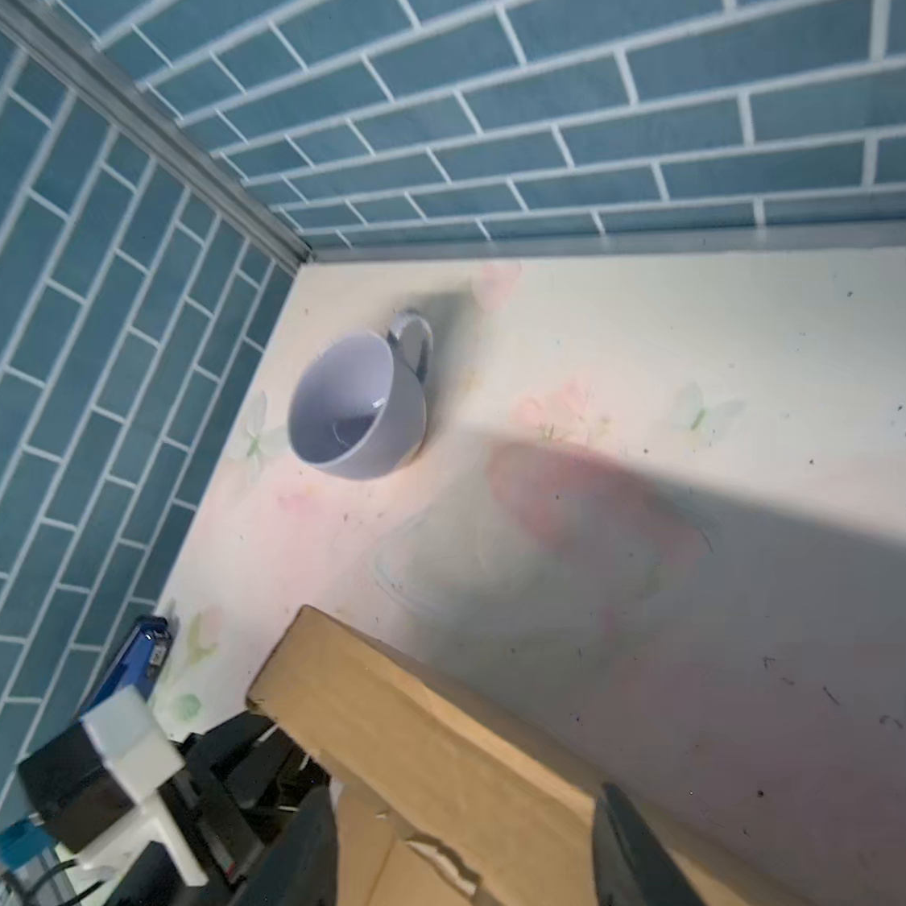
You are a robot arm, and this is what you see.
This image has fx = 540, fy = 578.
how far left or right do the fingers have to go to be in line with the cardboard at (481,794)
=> 10 mm right.
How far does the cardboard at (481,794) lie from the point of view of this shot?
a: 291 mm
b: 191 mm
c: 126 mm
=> b
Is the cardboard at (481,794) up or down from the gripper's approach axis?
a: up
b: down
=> b
